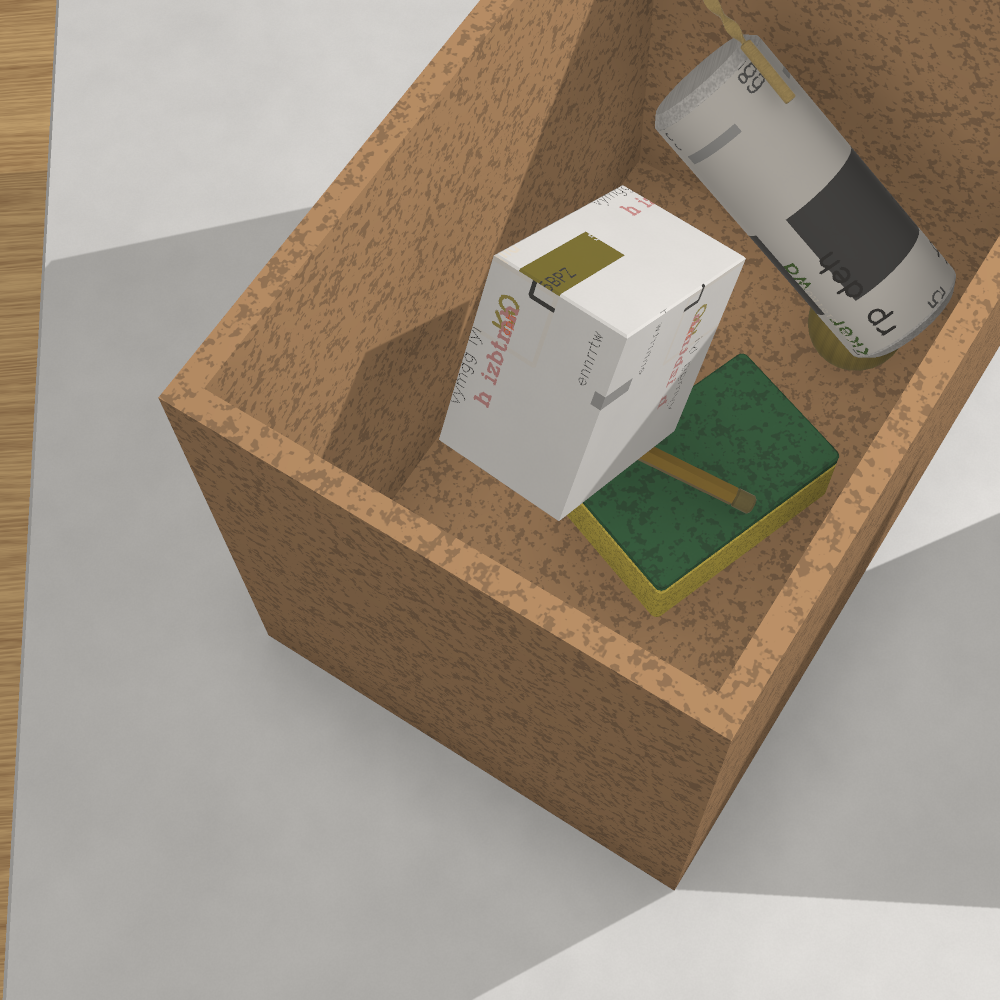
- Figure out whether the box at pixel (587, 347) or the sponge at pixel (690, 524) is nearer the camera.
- The box.
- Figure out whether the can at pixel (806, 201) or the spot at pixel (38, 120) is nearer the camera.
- The can at pixel (806, 201).
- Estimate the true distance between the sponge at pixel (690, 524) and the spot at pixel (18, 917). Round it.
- 31 cm.
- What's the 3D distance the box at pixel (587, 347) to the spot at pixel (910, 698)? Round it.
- 23 cm.
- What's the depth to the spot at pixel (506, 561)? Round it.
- 71 cm.
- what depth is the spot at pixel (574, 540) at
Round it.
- 72 cm.
